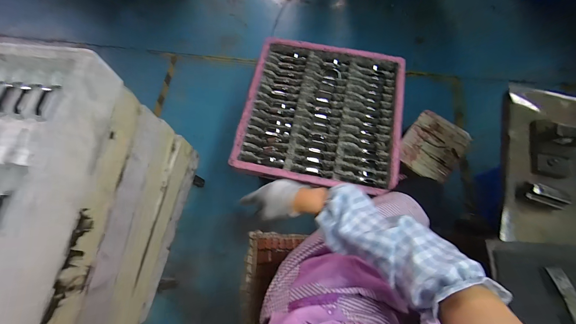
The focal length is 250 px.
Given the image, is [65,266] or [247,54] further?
[247,54]

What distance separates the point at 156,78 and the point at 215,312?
145.6 cm

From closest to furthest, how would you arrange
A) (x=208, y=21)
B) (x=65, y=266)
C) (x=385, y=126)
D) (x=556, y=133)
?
(x=65, y=266) < (x=556, y=133) < (x=385, y=126) < (x=208, y=21)

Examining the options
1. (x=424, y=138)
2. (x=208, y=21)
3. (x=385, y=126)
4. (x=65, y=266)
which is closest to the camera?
(x=65, y=266)

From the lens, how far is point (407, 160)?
3.358 ft

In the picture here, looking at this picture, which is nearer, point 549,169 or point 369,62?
point 549,169

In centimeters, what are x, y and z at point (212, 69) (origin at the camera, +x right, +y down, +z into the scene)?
(-50.1, -61.4, 165.1)

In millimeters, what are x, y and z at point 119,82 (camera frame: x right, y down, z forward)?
(-316, -149, 465)

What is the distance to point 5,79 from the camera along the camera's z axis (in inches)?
16.97

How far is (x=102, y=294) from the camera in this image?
0.495m

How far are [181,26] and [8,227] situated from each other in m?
2.254

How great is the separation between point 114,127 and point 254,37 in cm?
188.5

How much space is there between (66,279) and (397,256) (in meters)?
0.505

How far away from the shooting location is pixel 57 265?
0.373m

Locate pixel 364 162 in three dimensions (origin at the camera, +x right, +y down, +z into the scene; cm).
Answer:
(26.7, 0.1, 86.8)

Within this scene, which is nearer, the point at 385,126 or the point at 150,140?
the point at 150,140

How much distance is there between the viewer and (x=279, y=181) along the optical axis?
48.4cm

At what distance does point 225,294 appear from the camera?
1.204m

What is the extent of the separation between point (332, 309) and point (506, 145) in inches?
22.98

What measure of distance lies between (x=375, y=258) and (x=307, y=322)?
0.408ft

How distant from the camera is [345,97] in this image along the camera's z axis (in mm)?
947

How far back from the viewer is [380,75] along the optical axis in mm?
1026

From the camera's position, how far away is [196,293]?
1.207m
